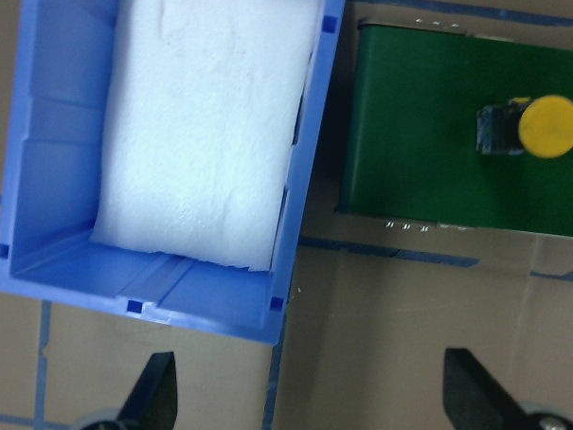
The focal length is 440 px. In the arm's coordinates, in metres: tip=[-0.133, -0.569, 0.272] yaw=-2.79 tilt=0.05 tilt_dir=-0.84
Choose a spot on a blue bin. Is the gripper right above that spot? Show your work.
Blue bin: at (47, 259)
Spot straight below the gripper: (296, 275)
Offset right in the image ~ -0.192 m
Offset up in the image ~ 0.005 m
Image right, in the arm's axes = (cos(yaw), sin(yaw)) = (cos(-2.79), sin(-2.79)) = (-0.939, -0.344)
Image up, in the arm's axes = (-sin(yaw), cos(yaw)) = (0.344, -0.939)
Move = offset right * image right + offset up * image up = -0.192 * (-0.939, -0.344) + 0.005 * (0.344, -0.939) = (0.182, 0.061) m
Target = tip + move = (-0.133, -0.569) + (0.182, 0.061) = (0.049, -0.508) m
Distance to move = sqrt(0.182**2 + 0.061**2) = 0.192 m
Lined up (within 0.02 m)? 0.192 >= 0.02, so no
